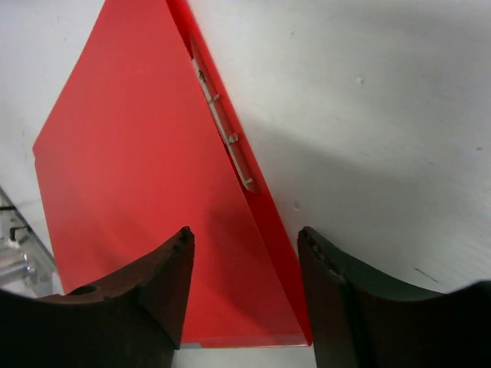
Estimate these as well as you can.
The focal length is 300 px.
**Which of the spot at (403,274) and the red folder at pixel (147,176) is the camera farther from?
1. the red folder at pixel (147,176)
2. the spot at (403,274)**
1

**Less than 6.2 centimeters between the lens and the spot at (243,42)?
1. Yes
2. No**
2

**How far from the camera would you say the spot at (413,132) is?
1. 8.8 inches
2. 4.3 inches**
2

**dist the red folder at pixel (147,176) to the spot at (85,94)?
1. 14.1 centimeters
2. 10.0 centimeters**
2

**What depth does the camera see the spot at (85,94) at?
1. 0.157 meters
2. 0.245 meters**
2

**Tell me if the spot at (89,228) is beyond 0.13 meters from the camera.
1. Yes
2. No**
1

